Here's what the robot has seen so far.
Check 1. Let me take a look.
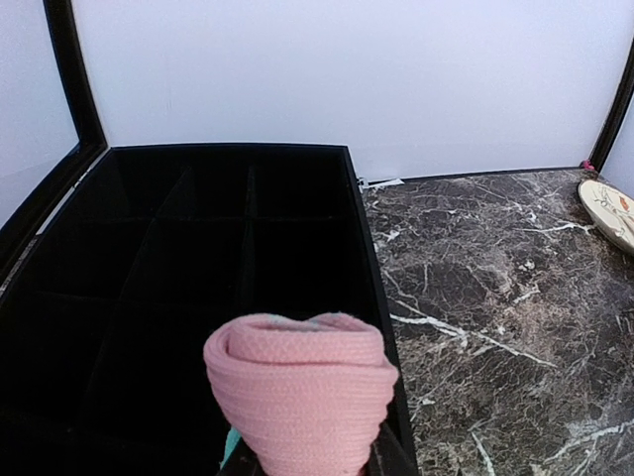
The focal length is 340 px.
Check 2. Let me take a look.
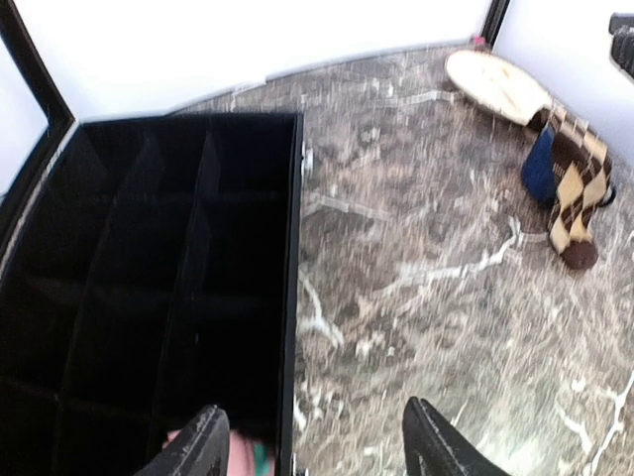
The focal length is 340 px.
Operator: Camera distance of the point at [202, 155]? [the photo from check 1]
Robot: approximately 30.4 cm
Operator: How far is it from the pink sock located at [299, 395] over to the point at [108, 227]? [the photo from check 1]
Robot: approximately 24.6 cm
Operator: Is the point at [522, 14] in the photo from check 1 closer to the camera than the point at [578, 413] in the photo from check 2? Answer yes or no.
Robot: no
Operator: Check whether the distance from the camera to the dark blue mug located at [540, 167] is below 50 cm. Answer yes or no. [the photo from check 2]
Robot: yes
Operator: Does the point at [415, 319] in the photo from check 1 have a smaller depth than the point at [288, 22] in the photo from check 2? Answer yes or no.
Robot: yes
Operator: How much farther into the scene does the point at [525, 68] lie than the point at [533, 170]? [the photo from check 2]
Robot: approximately 27.1 cm
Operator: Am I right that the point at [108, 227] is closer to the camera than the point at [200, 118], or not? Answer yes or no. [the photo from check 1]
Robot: yes
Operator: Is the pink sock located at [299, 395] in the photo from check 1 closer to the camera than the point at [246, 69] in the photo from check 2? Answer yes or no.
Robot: yes
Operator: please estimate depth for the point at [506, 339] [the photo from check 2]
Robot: approximately 26.2 cm
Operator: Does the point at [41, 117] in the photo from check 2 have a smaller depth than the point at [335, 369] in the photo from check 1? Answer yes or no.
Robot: no
